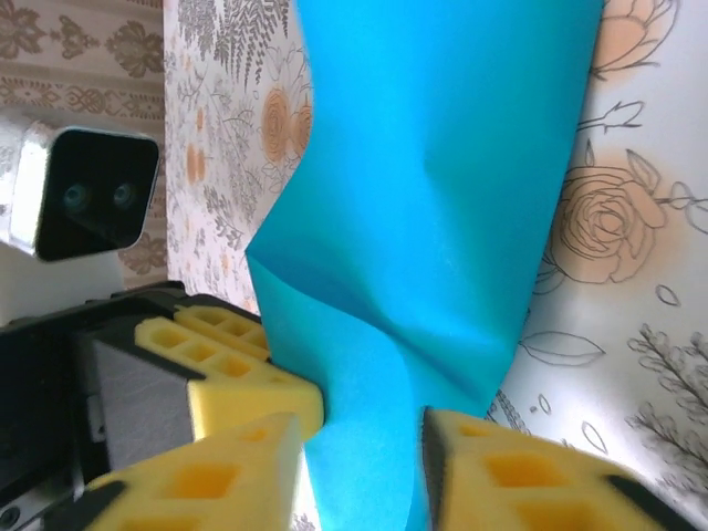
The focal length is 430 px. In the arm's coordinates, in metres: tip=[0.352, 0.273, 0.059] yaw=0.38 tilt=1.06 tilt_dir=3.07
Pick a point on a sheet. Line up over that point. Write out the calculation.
Sheet: at (443, 166)
Spot straight below the gripper: (484, 395)
Error right in the image: about 0.002 m
Error up in the image: about 0.057 m
Image right, in the arm's axes = (cos(yaw), sin(yaw)) = (cos(0.38), sin(0.38)) = (0.929, 0.371)
Image up, in the arm's axes = (-sin(yaw), cos(yaw)) = (-0.371, 0.929)
Move = error right * image right + error up * image up = 0.002 * (0.929, 0.371) + 0.057 * (-0.371, 0.929) = (-0.019, 0.054) m
New position = tip + move = (0.352, 0.273) + (-0.019, 0.054) = (0.333, 0.327) m
Length of the move = sqrt((-0.019)^2 + 0.054^2) = 0.057 m
Lined up to begin with (within 0.02 m)? 0.057 >= 0.02, so no
